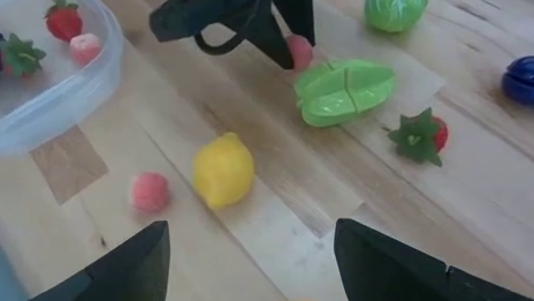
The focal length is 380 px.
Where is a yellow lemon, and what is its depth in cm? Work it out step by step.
Position in the image: (222, 160)
Endpoints: (205, 145), (241, 199)
Apparent span = √((241 − 205)² + (199 − 145)²) = 65 px
True span ≈ 4.4 cm
Distance from the camera = focal length × true span / apparent span = 380 × 4.4 / 65 = 25.7 cm
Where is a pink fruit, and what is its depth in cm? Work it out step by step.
Position in the image: (149, 192)
Endpoints: (150, 173), (150, 212)
Apparent span = 212 − 173 = 39 px
True span ≈ 2.8 cm
Distance from the camera = focal length × true span / apparent span = 380 × 2.8 / 39 = 27.3 cm
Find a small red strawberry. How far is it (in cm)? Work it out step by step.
Position in the image: (419, 137)
Endpoints: (413, 159), (424, 111)
Apparent span = √((424 − 413)² + (159 − 111)²) = 49 px
True span ≈ 3.5 cm
Distance from the camera = focal length × true span / apparent span = 380 × 3.5 / 49 = 27.1 cm
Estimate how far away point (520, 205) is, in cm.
25.3
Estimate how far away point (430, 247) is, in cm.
24.7
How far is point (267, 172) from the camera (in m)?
0.29
